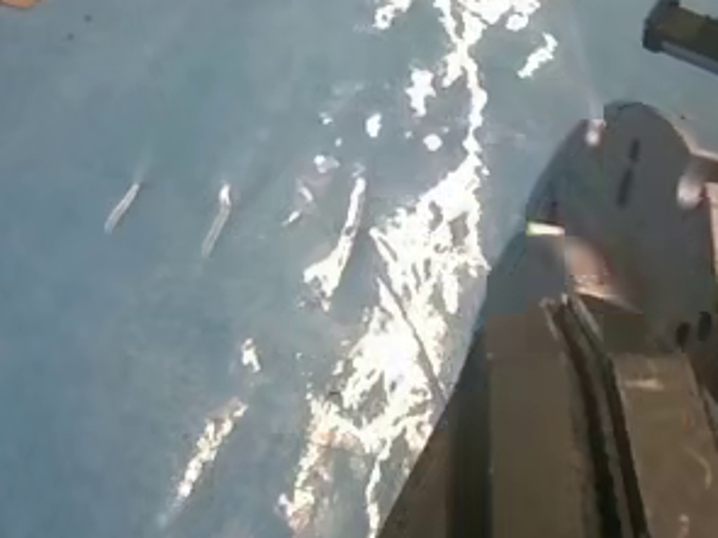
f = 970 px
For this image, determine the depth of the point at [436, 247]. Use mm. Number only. 266
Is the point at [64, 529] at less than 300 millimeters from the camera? Yes
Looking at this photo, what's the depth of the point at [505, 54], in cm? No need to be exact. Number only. 35
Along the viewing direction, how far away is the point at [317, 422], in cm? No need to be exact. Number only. 22
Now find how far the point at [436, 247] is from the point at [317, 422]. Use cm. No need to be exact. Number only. 7
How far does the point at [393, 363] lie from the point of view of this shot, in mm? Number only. 232
